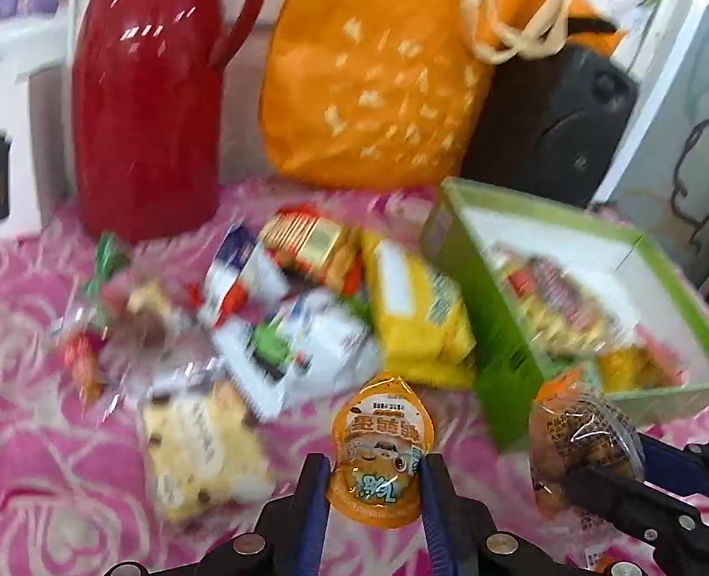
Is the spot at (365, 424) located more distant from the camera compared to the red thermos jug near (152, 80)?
No

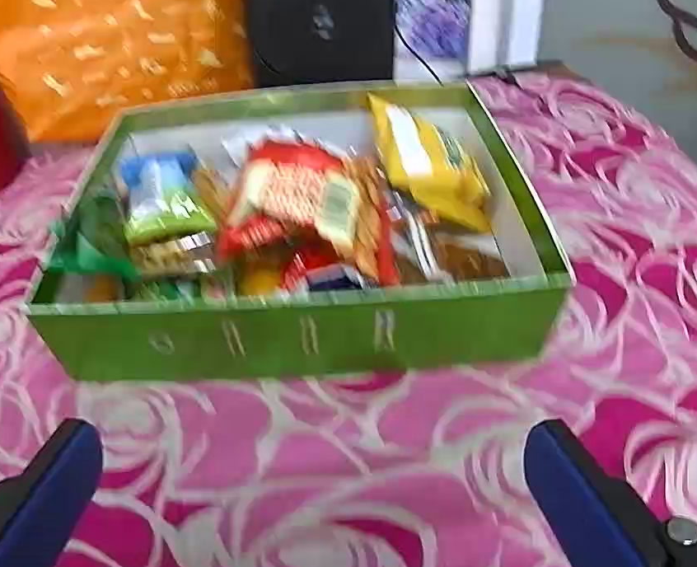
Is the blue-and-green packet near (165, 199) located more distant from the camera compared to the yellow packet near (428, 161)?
No

